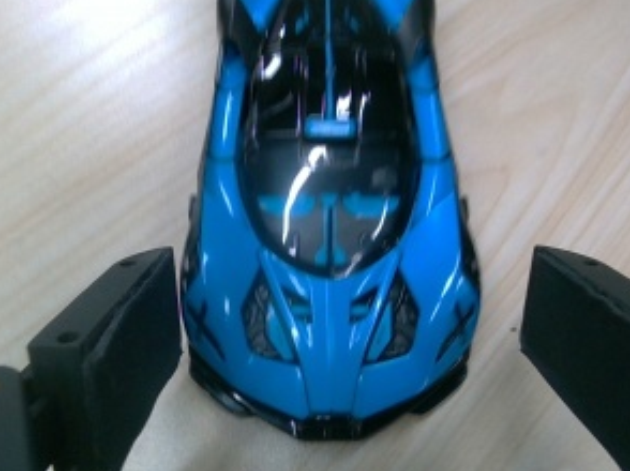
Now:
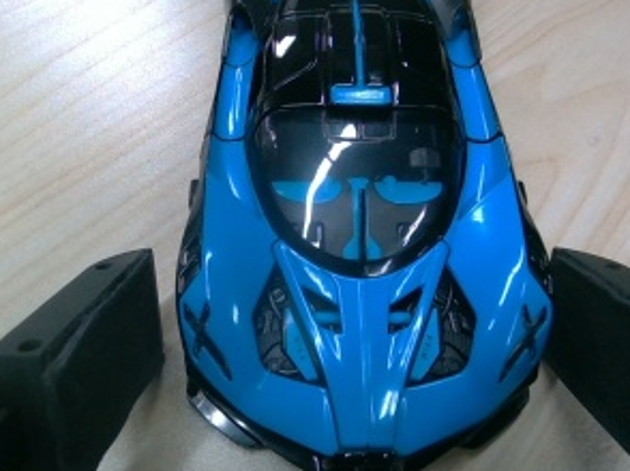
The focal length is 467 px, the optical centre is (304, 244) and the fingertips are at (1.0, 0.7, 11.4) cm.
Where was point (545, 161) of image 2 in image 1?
[498, 170]
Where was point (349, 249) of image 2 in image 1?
[319, 255]
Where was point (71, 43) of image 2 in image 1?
[80, 59]
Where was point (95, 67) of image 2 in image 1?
[102, 82]
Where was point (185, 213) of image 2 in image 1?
[186, 219]
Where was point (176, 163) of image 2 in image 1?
[176, 173]
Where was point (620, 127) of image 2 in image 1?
[566, 139]
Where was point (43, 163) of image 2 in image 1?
[60, 172]
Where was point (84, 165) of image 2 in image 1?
[96, 174]
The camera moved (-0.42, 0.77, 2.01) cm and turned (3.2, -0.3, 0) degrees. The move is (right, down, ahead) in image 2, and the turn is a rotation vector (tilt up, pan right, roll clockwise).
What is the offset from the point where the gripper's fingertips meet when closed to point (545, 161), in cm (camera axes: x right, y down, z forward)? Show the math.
Match in image 1: (498, 170)
Lens distortion: small
Corrected for the turn = (498, 170) rotated by (-3.2, 0.3, 0) degrees = (499, 196)
Shift in x = 499 − 545 = -46 px
Pixels from centre = 499 − 304 = 195 px
Depth = (focal length × move right − pixels from centre × move ahead) / shift = (467 × (-0.42) − 195 × 2.01) / (-46) = (-196.14 − 391.95) / (-46) = -588.09 / (-46) = 12.8 cm
Right of the camera = (x − centre x) × depth / focal length = (545 − 304) × 12.8 / 467 = 6.6 cm
Down from the camera = (y − centre y) × depth / focal length = (161 − 244) × 12.8 / 467 = -2.3 cm
Offset = (right, down, depth) − fingertips = (6.6, -2.3, 12.8) − (1.0, 0.7, 11.4) = (5.6, -3.0, 1.4) cm
If I closed now, would that point be between the fingertips? no
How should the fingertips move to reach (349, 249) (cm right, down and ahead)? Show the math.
Match in image 1: (319, 255)
Lens distortion: small
Corrected for the turn = (319, 255) rotated by (-3.2, 0.3, 0) degrees = (321, 281)
Shift in y = 281 − 249 = 32 px
Pixels from centre = 281 − 244 = 37 px
Depth = (focal length × move down − pixels from centre × move ahead) / shift = (467 × 0.77 − 37 × 2.01) / 32 = (359.59 − 74.37) / 32 = 285.22 / 32 = 8.9 cm
Right of the camera = (x − centre x) × depth / focal length = (349 − 304) × 8.9 / 467 = 0.9 cm
Down from the camera = (y − centre y) × depth / focal length = (249 − 244) × 8.9 / 467 = 0.1 cm
Offset = (right, down, depth) − fingertips = (0.9, 0.1, 8.9) − (1.0, 0.7, 11.4) = (-0.1, -0.6, -2.5) cm
If I closed now, would that point be between the fingertips? maybe
